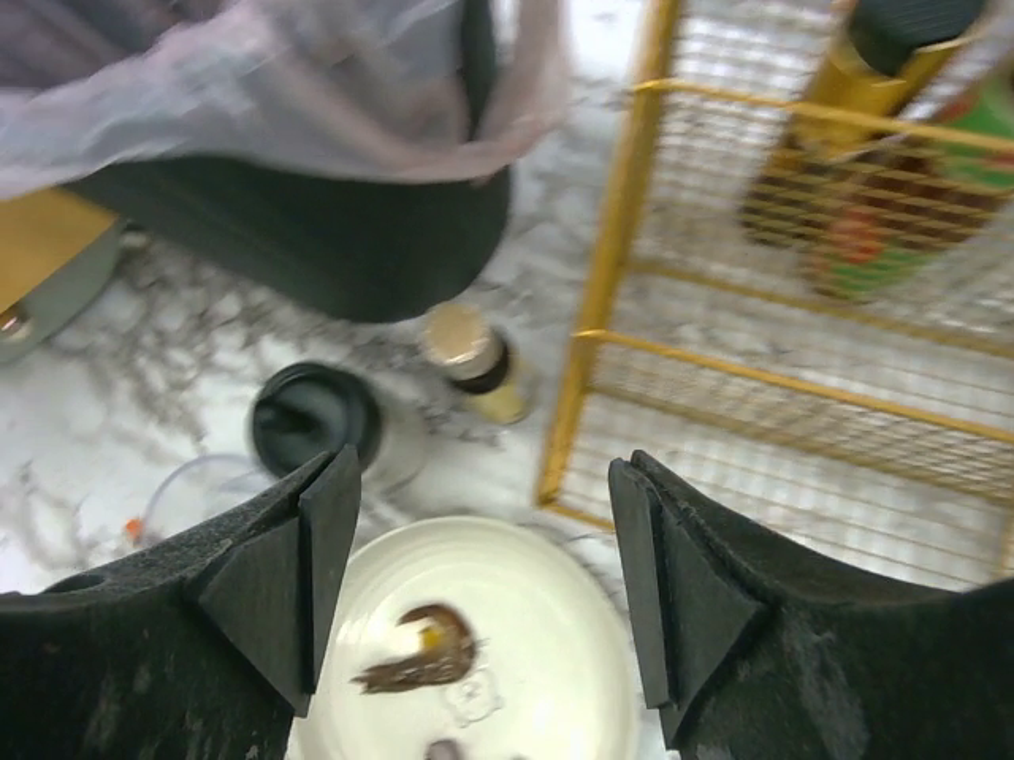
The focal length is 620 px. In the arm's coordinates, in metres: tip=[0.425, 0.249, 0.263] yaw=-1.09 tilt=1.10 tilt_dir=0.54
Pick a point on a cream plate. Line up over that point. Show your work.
Cream plate: at (547, 692)
Spot straight below the gripper: (552, 503)
Gap right in the picture: about -0.006 m
Gap up in the picture: about -0.109 m
Picture right, in the arm's axes = (cos(yaw), sin(yaw)) = (cos(-1.09), sin(-1.09)) = (0.462, -0.887)
Picture up, in the arm's axes = (-sin(yaw), cos(yaw)) = (0.887, 0.462)
Move = gap right * picture right + gap up * picture up = -0.006 * (0.462, -0.887) + (-0.109) * (0.887, 0.462) = (-0.099, -0.045) m
Goal = tip + move = (0.425, 0.249) + (-0.099, -0.045) = (0.326, 0.204) m
Length of the move = sqrt((-0.099)^2 + (-0.045)^2) = 0.109 m
Lined up before the move (within 0.02 m)? 0.109 >= 0.02, so no
